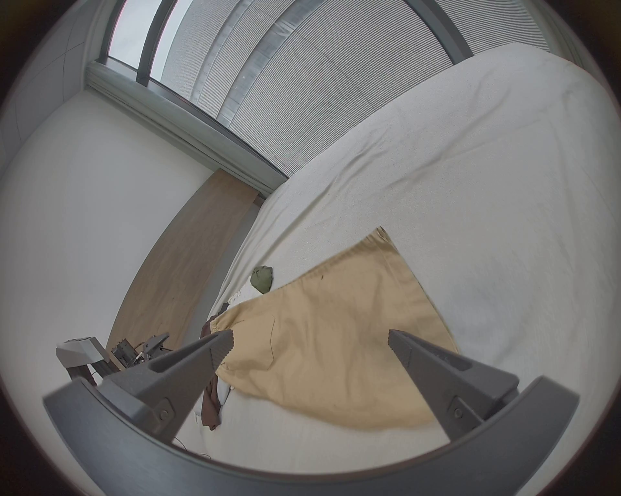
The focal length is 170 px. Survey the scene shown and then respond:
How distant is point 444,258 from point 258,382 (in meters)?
0.350

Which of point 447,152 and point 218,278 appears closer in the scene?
point 447,152

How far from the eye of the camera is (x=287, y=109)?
2.788 feet

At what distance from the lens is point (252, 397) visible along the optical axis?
0.270 m

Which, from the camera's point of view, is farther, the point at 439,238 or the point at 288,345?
the point at 288,345

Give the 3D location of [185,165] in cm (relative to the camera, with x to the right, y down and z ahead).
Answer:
(-97.1, -65.4, 104.1)

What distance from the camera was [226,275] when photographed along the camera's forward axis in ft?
3.011

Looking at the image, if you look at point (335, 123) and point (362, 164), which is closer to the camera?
point (362, 164)

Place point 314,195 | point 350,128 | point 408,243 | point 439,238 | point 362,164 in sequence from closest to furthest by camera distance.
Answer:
point 439,238
point 408,243
point 362,164
point 314,195
point 350,128

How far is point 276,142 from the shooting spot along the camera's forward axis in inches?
41.31

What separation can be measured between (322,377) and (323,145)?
1176 mm

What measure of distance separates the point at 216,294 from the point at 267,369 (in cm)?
81.9

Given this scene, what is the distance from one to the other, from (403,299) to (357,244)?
0.130m

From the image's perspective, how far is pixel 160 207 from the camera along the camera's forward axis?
0.868 meters

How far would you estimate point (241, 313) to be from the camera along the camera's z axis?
1.296 feet

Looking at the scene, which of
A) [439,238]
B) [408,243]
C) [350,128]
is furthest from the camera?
[350,128]

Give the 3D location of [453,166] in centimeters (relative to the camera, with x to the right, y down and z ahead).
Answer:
(23.1, -13.2, 19.9)

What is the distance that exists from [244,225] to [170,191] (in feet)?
1.991

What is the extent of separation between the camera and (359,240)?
0.290 meters

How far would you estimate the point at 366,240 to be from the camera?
0.271m

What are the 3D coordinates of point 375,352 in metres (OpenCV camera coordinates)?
(0.075, 0.117, 0.166)

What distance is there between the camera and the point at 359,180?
400mm

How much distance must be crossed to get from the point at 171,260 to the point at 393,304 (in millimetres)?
1098
